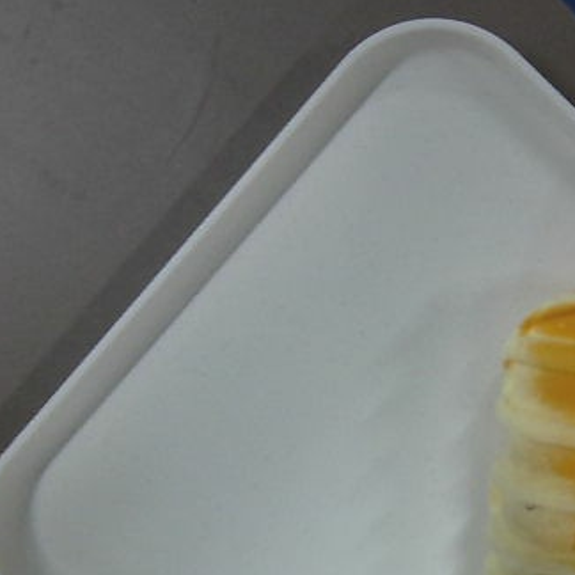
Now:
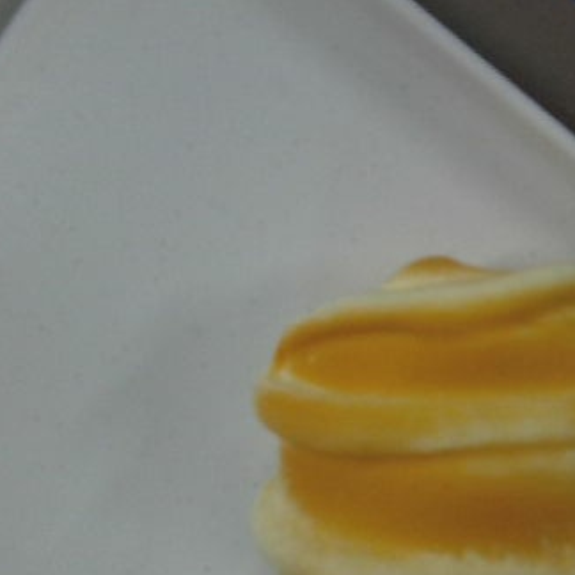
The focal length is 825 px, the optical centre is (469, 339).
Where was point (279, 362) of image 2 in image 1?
[526, 329]
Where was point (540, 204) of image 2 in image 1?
out of view
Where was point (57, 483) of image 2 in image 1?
[340, 399]
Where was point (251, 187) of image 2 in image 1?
[480, 225]
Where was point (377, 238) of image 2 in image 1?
[552, 259]
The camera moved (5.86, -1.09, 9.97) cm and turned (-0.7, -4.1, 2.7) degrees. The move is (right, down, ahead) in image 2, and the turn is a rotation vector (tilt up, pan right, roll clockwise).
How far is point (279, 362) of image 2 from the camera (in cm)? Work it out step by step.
Match in image 1: (526, 329)
Lens distortion: small
Corrected for the turn = (526, 329) rotated by (0.7, 4.1, -2.7) degrees = (585, 315)
Parallax in x = 585 - 279 = 306 px
Pixels from centre = 585 - 469 = 116 px
Depth = (focal length × move right - pixels from centre × move ahead) / parallax = (825 × 5.86 - 116 × 9.97) / 306 = (4834.5 - 1156.52) / 306 = 3677.98 / 306 = 12.0 cm
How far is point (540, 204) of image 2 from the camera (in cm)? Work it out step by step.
Match in image 1: out of view, so can't triangulate
Estimated depth ≈ 14.7 cm
